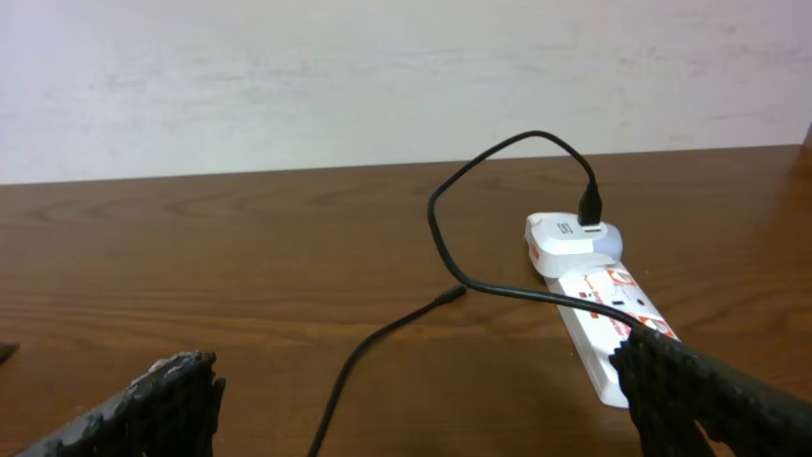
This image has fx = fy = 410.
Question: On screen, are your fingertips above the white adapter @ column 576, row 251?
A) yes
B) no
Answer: B) no

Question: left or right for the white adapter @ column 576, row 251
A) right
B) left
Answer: A) right

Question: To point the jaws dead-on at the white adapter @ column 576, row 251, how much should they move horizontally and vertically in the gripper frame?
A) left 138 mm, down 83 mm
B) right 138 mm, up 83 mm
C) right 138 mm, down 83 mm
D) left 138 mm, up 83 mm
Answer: C) right 138 mm, down 83 mm

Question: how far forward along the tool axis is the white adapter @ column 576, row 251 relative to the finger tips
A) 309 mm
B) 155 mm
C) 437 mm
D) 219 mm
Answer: D) 219 mm

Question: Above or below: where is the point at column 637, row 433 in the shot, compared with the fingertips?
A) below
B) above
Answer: A) below

